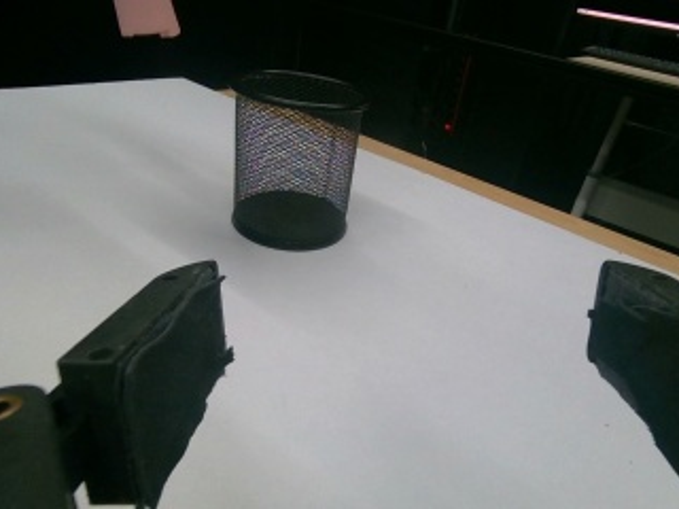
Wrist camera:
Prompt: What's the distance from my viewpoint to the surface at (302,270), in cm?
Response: 29.6 cm

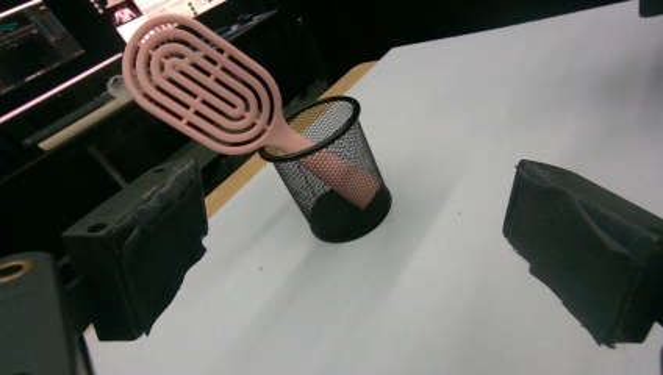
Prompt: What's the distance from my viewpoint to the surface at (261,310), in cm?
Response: 27.9 cm

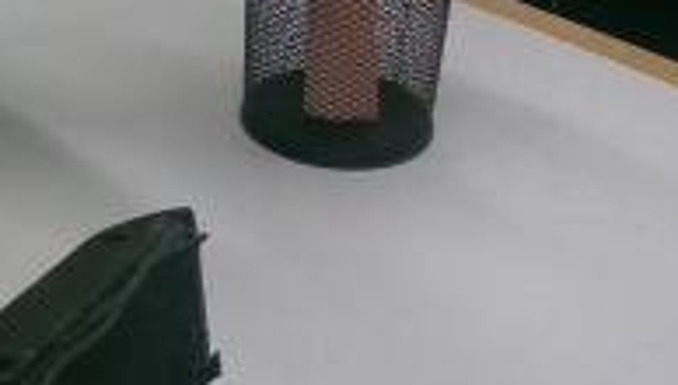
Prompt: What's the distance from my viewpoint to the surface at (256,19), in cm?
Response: 29.5 cm

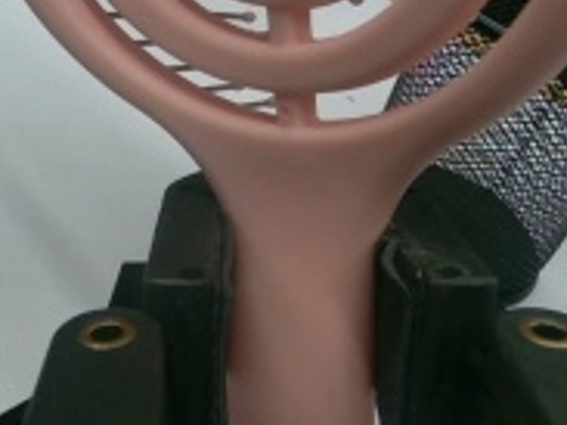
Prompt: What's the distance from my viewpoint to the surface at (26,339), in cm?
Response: 18.5 cm

